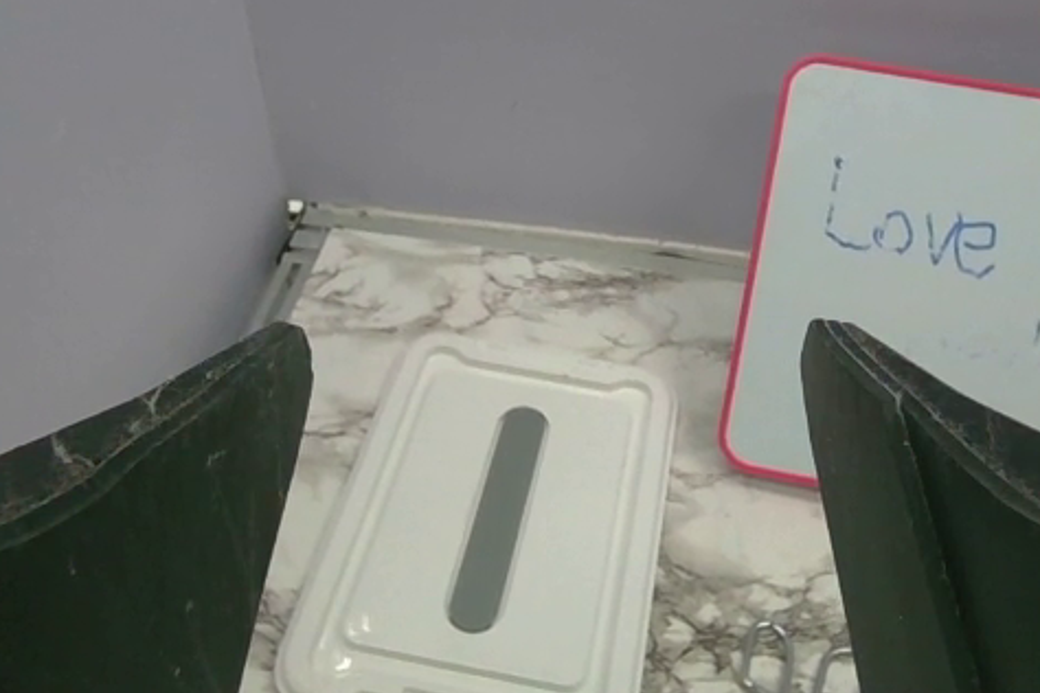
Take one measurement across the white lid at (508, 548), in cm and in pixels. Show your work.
Real span ~ 21.4 cm
Opposite edges: (333, 522), (654, 570)
Span in the image = sqrt((654 - 333)**2 + (570 - 522)**2) = 325 px
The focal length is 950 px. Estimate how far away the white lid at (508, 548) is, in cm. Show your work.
Distance from the camera = focal length * real span / span in the image = 950 * 21.4 / 325 = 62.6 cm
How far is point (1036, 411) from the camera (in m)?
0.647
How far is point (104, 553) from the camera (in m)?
0.084
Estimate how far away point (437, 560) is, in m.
0.611
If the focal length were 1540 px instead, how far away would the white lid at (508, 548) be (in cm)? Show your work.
Distance from the camera = focal length * real span / span in the image = 1540 * 21.4 / 325 = 101.4 cm
